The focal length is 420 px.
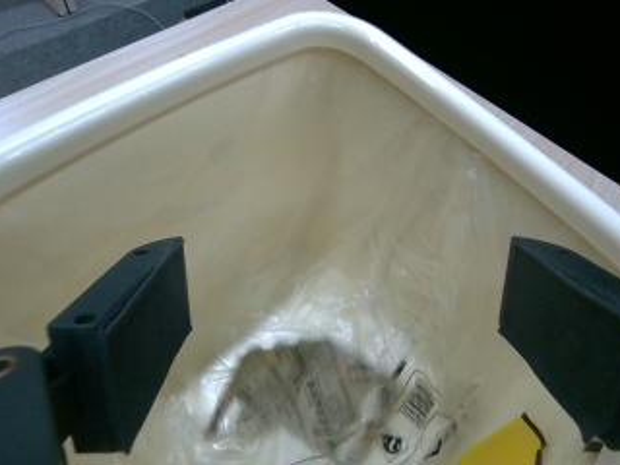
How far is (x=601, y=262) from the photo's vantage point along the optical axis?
132mm

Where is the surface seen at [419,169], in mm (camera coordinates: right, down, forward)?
(45, -26, 173)

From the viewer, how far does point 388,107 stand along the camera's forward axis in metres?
0.164

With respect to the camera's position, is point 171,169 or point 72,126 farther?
point 171,169

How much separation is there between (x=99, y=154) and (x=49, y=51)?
1.548m

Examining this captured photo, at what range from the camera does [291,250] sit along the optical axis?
244 mm

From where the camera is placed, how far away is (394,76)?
153mm

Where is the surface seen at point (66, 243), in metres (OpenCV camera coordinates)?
(-0.079, 0.003, 0.135)

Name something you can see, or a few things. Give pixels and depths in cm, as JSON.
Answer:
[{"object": "crumpled wrapper", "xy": [310, 394], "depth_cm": 22.7}, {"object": "bin", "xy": [144, 88], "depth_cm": 12.5}]

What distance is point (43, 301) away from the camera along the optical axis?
0.134 m

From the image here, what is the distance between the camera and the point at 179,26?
1.313 feet

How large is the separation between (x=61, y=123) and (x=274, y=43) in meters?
0.075

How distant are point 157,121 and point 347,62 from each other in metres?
0.075

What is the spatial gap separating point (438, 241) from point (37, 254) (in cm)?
15.3

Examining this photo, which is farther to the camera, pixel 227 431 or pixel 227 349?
pixel 227 349

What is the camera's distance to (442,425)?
221 mm

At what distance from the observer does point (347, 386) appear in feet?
0.758

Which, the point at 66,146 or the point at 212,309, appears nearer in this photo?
the point at 66,146
